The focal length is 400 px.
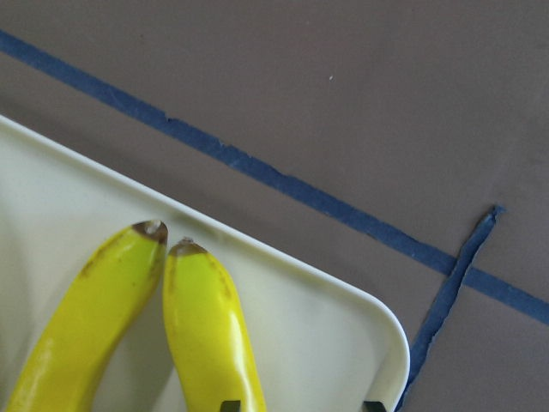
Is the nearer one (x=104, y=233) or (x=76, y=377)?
(x=76, y=377)

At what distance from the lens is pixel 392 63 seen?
19.8 cm

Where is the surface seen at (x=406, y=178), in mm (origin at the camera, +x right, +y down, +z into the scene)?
(65, -15, 199)

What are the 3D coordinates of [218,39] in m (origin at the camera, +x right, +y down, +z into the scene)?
(-0.029, -0.085, 0.201)

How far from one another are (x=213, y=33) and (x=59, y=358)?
0.168 m

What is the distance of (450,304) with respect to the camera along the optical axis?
0.199 metres

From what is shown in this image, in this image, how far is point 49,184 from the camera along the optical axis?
203mm

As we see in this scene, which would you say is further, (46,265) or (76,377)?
(46,265)

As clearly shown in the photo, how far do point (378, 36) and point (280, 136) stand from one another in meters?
0.070

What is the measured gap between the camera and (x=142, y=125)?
0.667 ft

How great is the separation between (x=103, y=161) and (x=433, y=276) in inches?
6.95

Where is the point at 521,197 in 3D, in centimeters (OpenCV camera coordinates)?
(12.2, -0.5, 19.7)

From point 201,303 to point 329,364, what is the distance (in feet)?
0.246

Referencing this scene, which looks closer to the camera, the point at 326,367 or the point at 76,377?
the point at 76,377

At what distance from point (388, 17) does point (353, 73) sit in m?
0.032

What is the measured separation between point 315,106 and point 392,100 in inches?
1.51

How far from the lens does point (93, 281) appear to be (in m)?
0.175

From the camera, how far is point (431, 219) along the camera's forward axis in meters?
0.198

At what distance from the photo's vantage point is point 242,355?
0.178m

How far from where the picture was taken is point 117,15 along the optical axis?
0.666 feet

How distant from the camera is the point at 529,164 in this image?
19.6 cm
